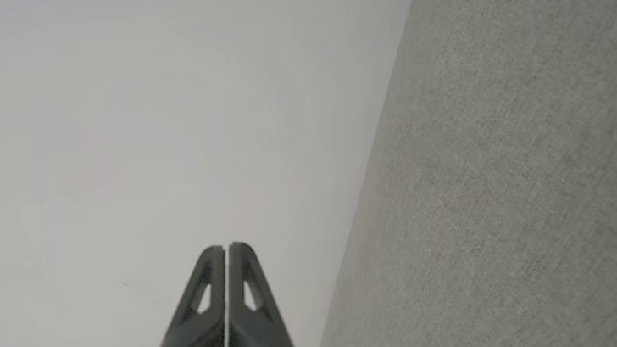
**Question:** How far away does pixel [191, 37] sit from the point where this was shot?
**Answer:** 18.9 in

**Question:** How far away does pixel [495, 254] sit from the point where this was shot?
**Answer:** 9.1 in

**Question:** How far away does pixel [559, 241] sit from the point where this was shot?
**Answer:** 7.6 in

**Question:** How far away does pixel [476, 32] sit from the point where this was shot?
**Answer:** 10.0 in

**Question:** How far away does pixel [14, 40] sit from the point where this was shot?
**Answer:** 16.9 in

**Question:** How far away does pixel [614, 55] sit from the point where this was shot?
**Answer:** 6.8 in

